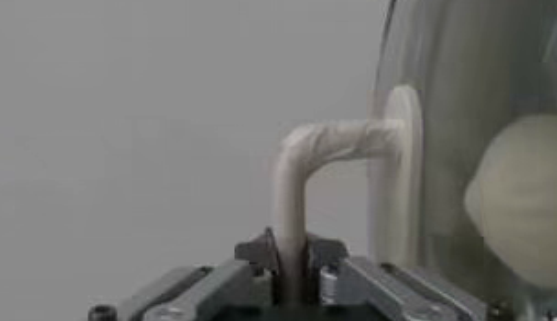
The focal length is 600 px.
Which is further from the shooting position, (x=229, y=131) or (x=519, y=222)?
(x=229, y=131)

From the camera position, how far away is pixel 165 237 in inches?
19.52

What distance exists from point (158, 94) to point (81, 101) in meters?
0.062

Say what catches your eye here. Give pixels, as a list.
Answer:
- handle (292,186)

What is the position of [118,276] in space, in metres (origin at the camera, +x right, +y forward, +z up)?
(-0.132, 0.497, -0.093)

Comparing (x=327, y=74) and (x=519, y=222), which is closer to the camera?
(x=519, y=222)

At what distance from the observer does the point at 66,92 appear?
1.557 feet

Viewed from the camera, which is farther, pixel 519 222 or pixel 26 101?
pixel 26 101

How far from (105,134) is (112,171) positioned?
30 mm

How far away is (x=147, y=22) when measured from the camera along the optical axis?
472mm

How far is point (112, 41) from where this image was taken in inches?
18.58

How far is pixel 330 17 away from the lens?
483 millimetres

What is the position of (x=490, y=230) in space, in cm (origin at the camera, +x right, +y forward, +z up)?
(9.2, 26.9, -3.0)

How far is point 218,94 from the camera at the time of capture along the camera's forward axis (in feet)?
1.589

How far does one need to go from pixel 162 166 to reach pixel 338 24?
0.183 meters

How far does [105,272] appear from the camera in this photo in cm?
49.6

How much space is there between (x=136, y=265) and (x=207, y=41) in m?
0.191

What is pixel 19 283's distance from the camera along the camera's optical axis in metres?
0.491
